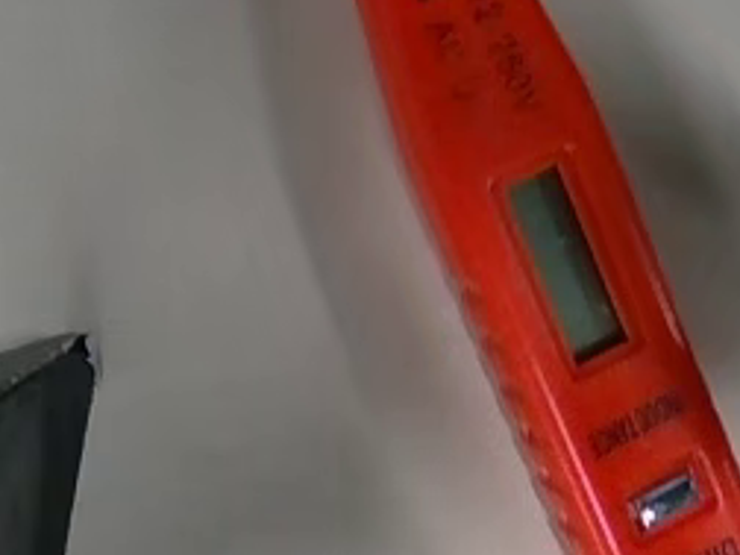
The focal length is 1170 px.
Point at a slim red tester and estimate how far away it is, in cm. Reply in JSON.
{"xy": [541, 242], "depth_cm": 9.8}
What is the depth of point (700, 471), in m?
0.103
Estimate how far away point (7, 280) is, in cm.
10.0
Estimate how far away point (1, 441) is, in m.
0.080
